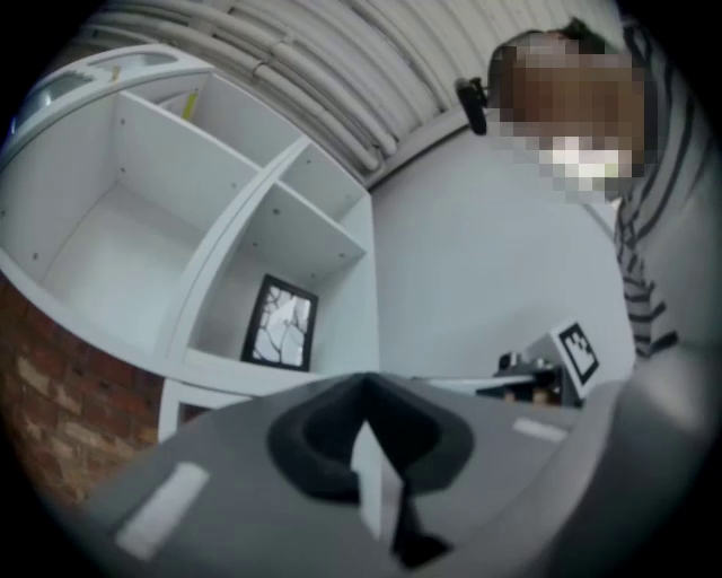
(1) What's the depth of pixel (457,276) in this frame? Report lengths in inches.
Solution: 24.3
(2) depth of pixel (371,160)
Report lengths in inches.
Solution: 37.8
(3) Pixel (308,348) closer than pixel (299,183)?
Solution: Yes.
